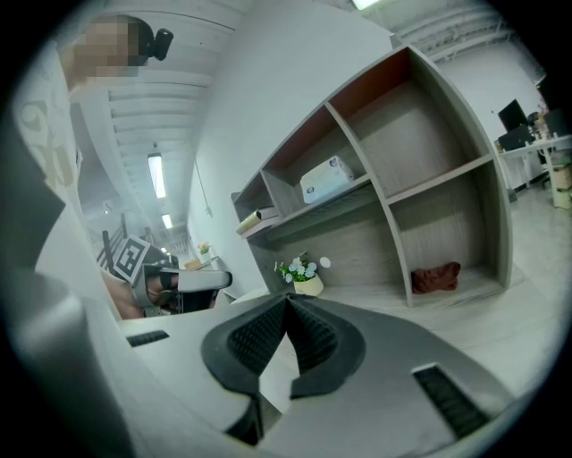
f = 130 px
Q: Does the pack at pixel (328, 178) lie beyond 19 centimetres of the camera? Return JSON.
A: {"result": true}
